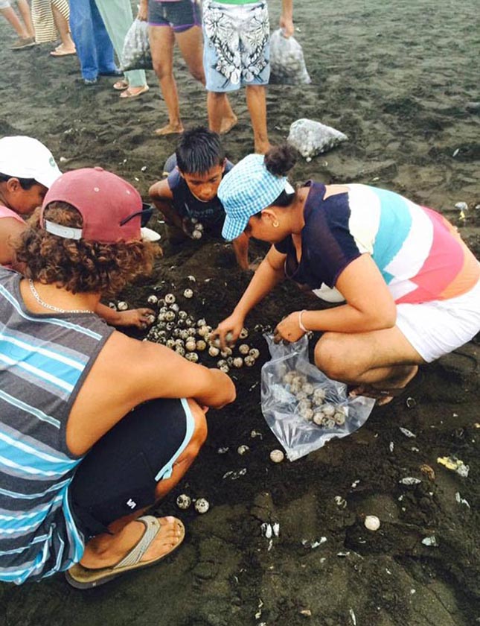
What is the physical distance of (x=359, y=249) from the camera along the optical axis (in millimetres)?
1861

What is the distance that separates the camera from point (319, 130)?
422 centimetres

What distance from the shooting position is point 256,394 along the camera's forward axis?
255 centimetres

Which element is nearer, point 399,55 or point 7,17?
point 399,55

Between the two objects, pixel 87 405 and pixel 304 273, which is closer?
pixel 87 405

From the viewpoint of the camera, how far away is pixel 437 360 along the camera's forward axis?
8.39 feet

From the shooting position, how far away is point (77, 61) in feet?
23.0

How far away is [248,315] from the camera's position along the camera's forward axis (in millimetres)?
2932

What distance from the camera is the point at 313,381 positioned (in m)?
2.48

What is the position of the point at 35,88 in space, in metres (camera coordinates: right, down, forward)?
(-2.63, -2.88, 6.31)

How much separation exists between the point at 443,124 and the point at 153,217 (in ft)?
9.16

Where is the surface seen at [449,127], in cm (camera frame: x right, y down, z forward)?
(189, -167, 444)

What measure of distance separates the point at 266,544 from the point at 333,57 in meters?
6.04

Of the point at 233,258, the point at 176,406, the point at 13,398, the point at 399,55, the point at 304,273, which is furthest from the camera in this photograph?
the point at 399,55

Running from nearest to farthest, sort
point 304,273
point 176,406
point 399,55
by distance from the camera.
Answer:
point 176,406 → point 304,273 → point 399,55

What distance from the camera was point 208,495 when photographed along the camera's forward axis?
214 cm

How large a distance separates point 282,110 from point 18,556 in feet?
15.2

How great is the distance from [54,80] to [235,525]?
645 cm

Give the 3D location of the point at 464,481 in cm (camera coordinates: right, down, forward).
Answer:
(93, 70, 204)

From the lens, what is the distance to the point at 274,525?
6.55 feet

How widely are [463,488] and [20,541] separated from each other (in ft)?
5.49

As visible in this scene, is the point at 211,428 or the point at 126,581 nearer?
the point at 126,581

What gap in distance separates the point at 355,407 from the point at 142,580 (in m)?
1.17
